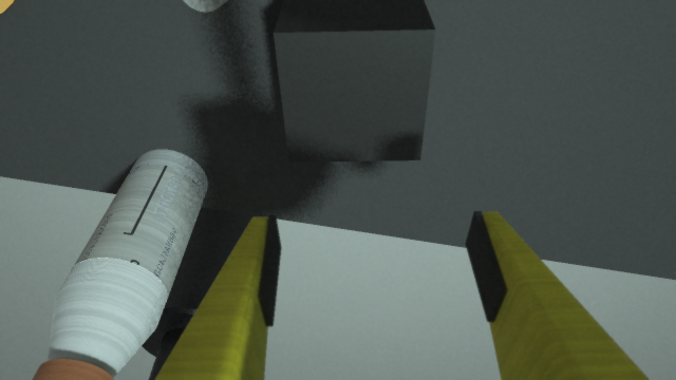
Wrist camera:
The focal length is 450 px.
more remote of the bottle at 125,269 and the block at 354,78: bottle
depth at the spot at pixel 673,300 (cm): 145
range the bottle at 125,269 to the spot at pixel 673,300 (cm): 174
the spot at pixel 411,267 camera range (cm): 136
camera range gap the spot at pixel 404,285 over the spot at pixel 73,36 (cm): 119
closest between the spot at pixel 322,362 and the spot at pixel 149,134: spot at pixel 149,134
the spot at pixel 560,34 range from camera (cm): 22
